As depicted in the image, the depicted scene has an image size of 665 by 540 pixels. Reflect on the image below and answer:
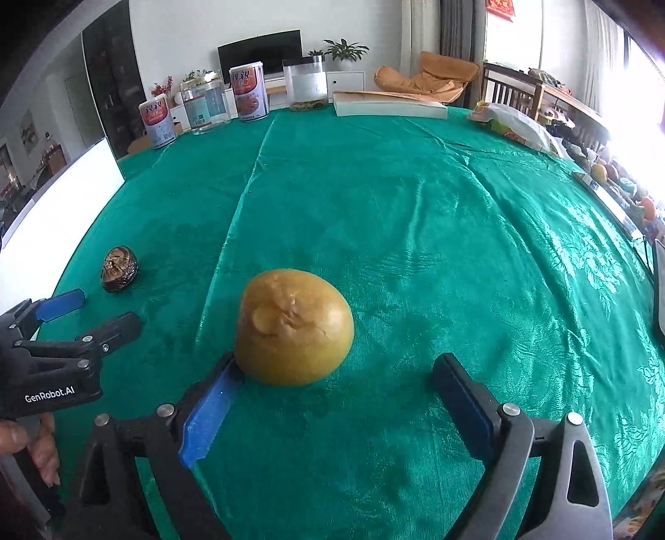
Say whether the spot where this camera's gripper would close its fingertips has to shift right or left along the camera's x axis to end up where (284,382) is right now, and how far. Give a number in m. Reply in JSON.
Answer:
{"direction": "left", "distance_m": 0.020}

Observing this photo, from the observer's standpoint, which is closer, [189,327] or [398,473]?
[398,473]

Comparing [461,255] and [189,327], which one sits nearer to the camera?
[189,327]

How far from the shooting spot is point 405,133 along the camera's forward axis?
0.30 meters

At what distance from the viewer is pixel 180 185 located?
0.824 ft

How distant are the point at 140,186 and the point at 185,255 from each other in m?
0.24

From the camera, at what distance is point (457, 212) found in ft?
0.61

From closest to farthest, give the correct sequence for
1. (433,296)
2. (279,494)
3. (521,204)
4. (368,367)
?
(279,494), (368,367), (433,296), (521,204)

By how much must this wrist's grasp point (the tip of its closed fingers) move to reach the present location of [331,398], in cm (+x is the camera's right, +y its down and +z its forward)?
(-0.3, 1.4, -2.2)

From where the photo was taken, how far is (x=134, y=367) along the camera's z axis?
4.52 inches

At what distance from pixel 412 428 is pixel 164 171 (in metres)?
0.42

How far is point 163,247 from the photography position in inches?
7.06

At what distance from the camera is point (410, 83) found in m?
1.50

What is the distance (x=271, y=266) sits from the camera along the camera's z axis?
0.16 m

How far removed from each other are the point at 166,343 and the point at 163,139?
0.49m

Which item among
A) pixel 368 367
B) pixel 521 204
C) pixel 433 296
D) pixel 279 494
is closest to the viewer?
pixel 279 494

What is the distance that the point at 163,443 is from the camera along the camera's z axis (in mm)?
51

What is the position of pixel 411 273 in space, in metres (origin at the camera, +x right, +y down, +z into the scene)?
(0.044, -0.007, 0.148)

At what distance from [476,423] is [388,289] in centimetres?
8.9

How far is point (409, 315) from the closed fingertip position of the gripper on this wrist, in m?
0.04

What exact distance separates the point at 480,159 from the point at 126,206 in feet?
1.52

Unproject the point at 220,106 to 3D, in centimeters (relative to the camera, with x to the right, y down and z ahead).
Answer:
(-22.8, -35.3, 37.6)

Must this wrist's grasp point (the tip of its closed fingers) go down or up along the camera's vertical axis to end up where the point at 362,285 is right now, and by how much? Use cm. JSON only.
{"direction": "up", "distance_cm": 3.6}

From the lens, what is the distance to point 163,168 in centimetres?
30.4

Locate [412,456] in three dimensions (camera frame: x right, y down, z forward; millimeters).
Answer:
(32, 73, 88)

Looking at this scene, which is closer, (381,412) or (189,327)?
(381,412)

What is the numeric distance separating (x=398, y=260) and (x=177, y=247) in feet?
0.56
